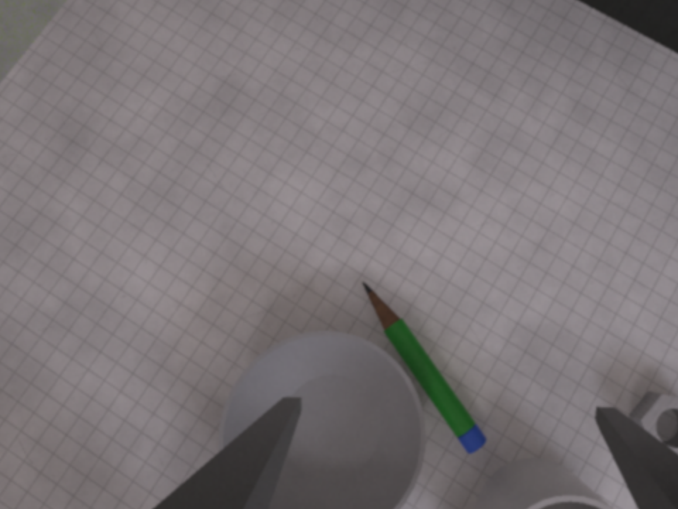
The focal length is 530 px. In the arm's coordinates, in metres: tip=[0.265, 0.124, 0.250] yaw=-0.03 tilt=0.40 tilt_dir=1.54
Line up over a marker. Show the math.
Marker: pixel (428, 375)
Where the gripper would land: (425, 361)
Error right in the picture: about 0.002 m
Error up in the picture: about -0.009 m
Picture right, in the arm's axes = (cos(yaw), sin(yaw)) = (cos(-0.03), sin(-0.03)) = (1.000, -0.030)
Picture up, in the arm's axes = (-sin(yaw), cos(yaw)) = (0.030, 1.000)
Move = error right * picture right + error up * picture up = 0.002 * (1.000, -0.030) + (-0.009) * (0.030, 1.000) = (0.002, -0.009) m
New position = tip + move = (0.265, 0.124) + (0.002, -0.009) = (0.267, 0.115) m
Length of the move = sqrt(0.002^2 + (-0.009)^2) = 0.009 m
Lined up to begin with (within 0.02 m)? 0.009 < 0.02, so yes
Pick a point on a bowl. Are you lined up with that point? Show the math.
Bowl: pixel (335, 436)
Where the gripper would land: (425, 361)
Error right in the picture: about -0.059 m
Error up in the picture: about -0.052 m
Picture right, in the arm's axes = (cos(yaw), sin(yaw)) = (cos(-0.03), sin(-0.03)) = (1.000, -0.030)
Picture up, in the arm's axes = (-sin(yaw), cos(yaw)) = (0.030, 1.000)
Move = error right * picture right + error up * picture up = -0.059 * (1.000, -0.030) + (-0.052) * (0.030, 1.000) = (-0.061, -0.050) m
New position = tip + move = (0.265, 0.124) + (-0.061, -0.050) = (0.204, 0.074) m
Length of the move = sqrt((-0.061)^2 + (-0.050)^2) = 0.079 m
Lined up (within 0.02 m)? 0.079 >= 0.02, so no
